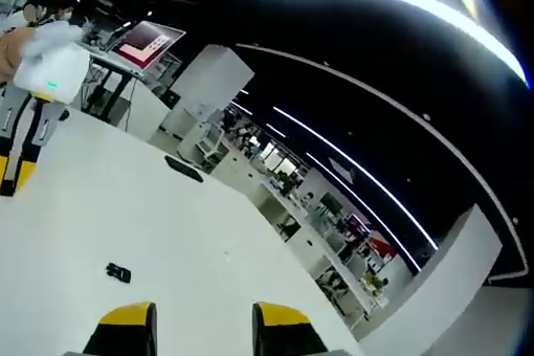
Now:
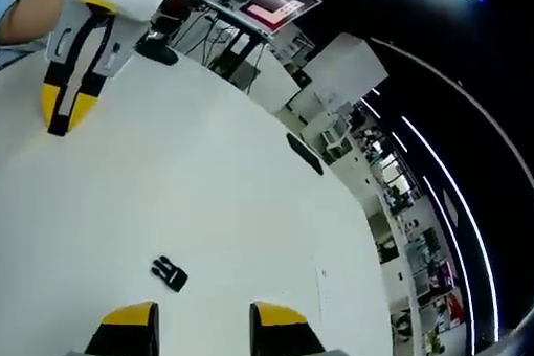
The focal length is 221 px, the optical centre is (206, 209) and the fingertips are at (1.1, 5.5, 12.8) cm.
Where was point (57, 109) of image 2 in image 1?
[4, 175]
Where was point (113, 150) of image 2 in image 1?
[51, 200]
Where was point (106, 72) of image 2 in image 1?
[40, 142]
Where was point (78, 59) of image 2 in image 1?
[16, 132]
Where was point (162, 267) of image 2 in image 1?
[113, 269]
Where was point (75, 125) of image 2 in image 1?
[22, 186]
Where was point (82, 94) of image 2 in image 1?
[25, 162]
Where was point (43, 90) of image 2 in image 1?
out of view
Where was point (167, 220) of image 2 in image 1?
[103, 239]
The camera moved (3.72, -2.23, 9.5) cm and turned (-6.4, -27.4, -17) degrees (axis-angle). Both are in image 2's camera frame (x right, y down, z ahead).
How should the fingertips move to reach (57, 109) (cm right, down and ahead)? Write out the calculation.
Match in image 1: (4, 175)
Lens distortion: too large to triangulate
Depth ≈ 15.8 cm
Right of the camera ≈ -14.2 cm
Down from the camera ≈ -9.5 cm
From the fingertips = (right, down, depth) − fingertips = (-14.2, -9.5, 15.8) − (1.1, 5.5, 12.8) = (-15.3, -15.0, 3.0) cm
Between the fingers? no
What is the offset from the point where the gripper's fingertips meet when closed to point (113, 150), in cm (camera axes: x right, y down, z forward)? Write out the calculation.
Match in image 1: (51, 200)
Lens distortion: too large to triangulate
Depth ≈ 20.7 cm
Right of the camera ≈ -9.5 cm
Down from the camera ≈ -6.1 cm
From the fingertips = (right, down, depth) − fingertips = (-9.5, -6.1, 20.7) − (1.1, 5.5, 12.8) = (-10.6, -11.6, 7.9) cm
Between the fingers? no
